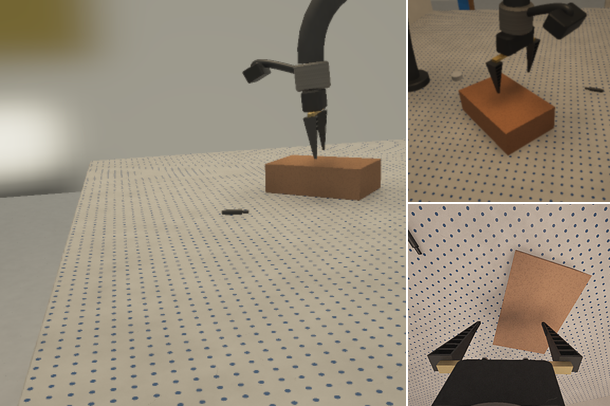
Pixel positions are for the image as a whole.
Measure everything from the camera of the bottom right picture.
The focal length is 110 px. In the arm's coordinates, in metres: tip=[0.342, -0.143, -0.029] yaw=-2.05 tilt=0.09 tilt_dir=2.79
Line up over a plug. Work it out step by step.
Plug: pixel (409, 237)
Where the gripper would land: (511, 316)
Offset right in the image: about -0.156 m
Offset up in the image: about 0.112 m
Image right, in the arm's axes = (cos(yaw), sin(yaw)) = (cos(-2.05), sin(-2.05)) = (-0.461, -0.887)
Image up, in the arm's axes = (-sin(yaw), cos(yaw)) = (0.887, -0.461)
Move = offset right * image right + offset up * image up = -0.156 * (-0.461, -0.887) + 0.112 * (0.887, -0.461) = (0.171, 0.087) m
New position = tip + move = (0.342, -0.143) + (0.171, 0.087) = (0.513, -0.056) m
Length of the move = sqrt(0.171^2 + 0.087^2) = 0.192 m
Lined up before the move (within 0.02 m)? 0.192 >= 0.02, so no
